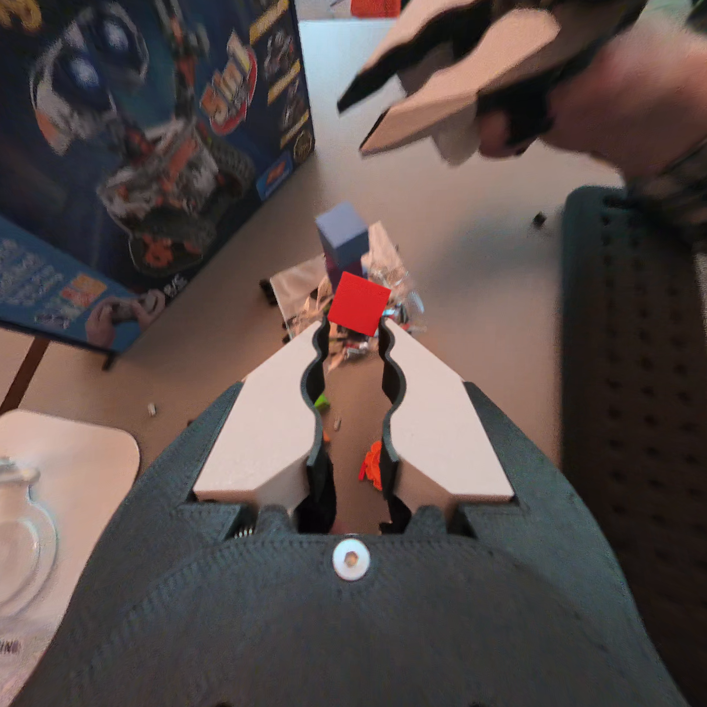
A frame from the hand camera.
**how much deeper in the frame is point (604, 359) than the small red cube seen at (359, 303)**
About 8.6 centimetres

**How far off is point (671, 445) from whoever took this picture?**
About 20.9 centimetres

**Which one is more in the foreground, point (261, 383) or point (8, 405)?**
Point (261, 383)

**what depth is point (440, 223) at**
About 30.5 centimetres

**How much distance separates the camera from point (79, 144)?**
About 17.8 centimetres

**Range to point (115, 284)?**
About 25.0 centimetres

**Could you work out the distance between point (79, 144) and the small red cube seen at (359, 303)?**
About 19.9 centimetres

